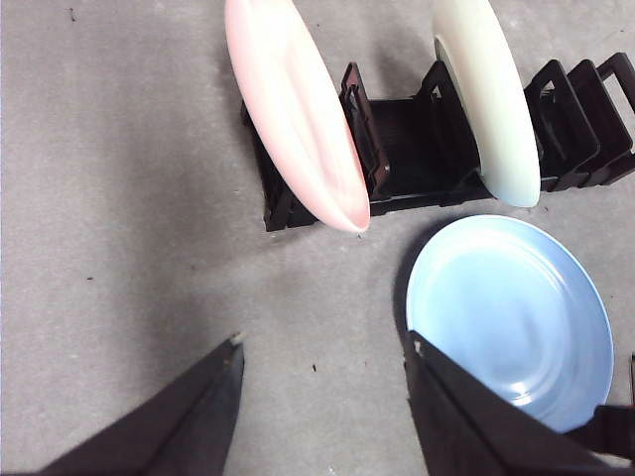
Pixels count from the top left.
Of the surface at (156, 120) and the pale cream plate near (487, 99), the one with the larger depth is the surface at (156, 120).
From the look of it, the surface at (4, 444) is 28.5 centimetres from the camera.
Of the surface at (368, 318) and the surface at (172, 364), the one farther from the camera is the surface at (368, 318).
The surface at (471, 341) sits 39.8 centimetres from the camera.
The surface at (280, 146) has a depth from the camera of 23.9 centimetres.
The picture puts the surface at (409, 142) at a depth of 44.3 centimetres.
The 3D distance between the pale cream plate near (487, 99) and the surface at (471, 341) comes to 20.9 centimetres.
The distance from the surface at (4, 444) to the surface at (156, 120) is 26.5 centimetres.
